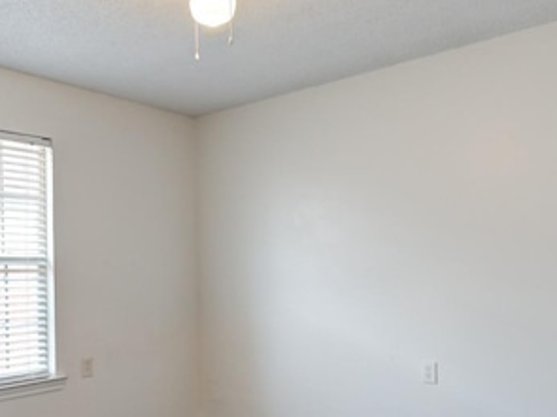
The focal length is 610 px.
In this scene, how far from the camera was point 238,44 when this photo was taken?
344 cm

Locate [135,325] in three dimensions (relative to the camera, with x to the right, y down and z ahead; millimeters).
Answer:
(-1048, 852, 4240)

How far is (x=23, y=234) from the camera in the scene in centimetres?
359

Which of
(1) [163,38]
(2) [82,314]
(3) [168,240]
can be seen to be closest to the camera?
(1) [163,38]

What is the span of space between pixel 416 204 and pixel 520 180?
589mm

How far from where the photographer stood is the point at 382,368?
151 inches

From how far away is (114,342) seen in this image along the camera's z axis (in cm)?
407

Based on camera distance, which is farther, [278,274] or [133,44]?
[278,274]

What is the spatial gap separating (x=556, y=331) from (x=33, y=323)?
299 centimetres

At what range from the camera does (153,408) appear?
4.31 meters

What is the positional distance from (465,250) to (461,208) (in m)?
0.24

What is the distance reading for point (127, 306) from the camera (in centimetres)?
420

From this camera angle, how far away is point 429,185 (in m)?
3.79

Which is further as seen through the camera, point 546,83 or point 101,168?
point 101,168

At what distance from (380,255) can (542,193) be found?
3.21ft

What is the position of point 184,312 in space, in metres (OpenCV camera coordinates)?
(-0.75, 0.82, 4.67)

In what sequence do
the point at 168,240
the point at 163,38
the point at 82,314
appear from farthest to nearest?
the point at 168,240 > the point at 82,314 > the point at 163,38

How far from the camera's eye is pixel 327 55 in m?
3.72

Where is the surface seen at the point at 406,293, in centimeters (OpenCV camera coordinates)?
(77, 53, 380)

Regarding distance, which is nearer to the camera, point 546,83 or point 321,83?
point 546,83

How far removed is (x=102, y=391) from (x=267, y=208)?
175cm

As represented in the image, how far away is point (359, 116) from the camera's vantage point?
410 centimetres

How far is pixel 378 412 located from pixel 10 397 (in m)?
2.29
